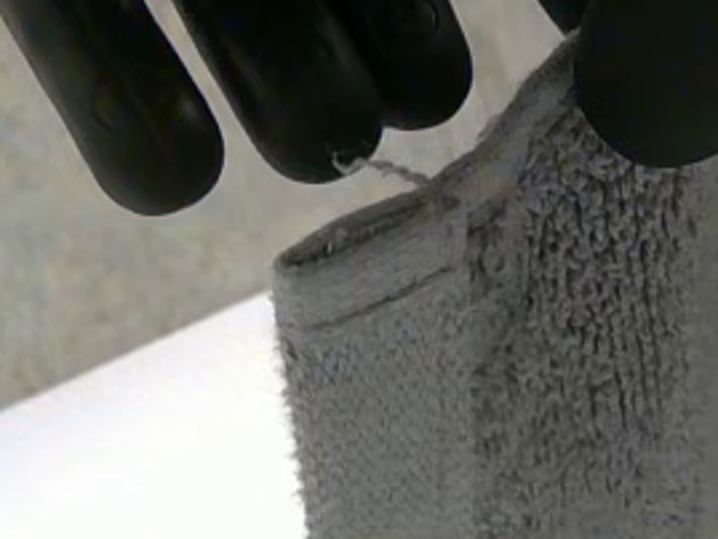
The point at column 241, row 318 has a depth from the camera of 28in.
In this image, the depth of the point at column 505, row 89 is roughly 30in.
The depth of the point at column 217, row 294 is 29in.
In this image, the depth of the point at column 105, row 340 is roughly 28in.
Measured point to point, the point at column 217, row 294 and the point at column 505, row 89 are 10in apart.
The distance from the camera to the point at column 4, row 44 is 26in.
The camera is separated from the point at column 132, row 404 by 25in.
